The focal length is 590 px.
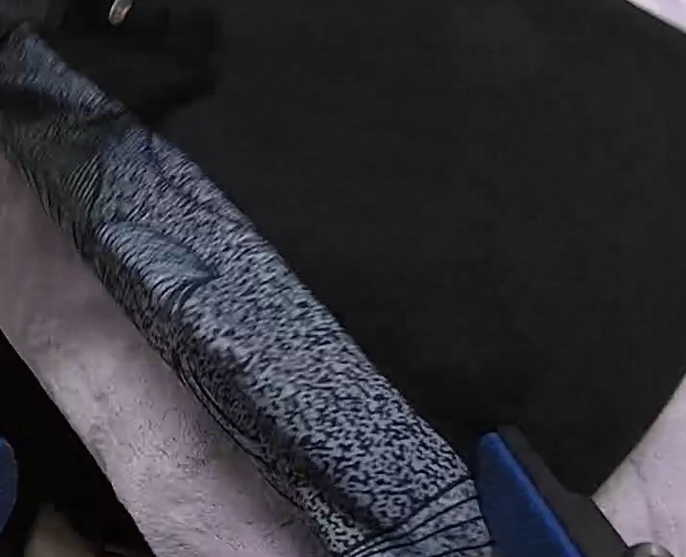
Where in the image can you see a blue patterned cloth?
(254, 331)

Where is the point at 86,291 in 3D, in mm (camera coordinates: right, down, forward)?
(-70, 4, 150)

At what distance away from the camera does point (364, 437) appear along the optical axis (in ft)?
0.352

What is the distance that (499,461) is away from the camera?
0.100 meters

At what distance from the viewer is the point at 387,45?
0.182m

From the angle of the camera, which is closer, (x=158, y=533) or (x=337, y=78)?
(x=158, y=533)

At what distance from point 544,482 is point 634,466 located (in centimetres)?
4.1

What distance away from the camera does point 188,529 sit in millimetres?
119

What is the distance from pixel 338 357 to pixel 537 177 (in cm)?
7.7

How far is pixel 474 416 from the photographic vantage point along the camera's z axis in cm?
12.1

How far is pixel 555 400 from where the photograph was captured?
0.121 m

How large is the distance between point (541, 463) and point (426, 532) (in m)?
0.025

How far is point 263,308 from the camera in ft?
0.393

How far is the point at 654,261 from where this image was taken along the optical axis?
0.443 ft

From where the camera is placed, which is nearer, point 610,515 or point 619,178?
point 610,515

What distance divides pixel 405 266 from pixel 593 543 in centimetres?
8.0

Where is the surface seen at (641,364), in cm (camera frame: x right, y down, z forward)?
(7.0, 1.9, 12.3)

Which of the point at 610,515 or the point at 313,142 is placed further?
the point at 313,142
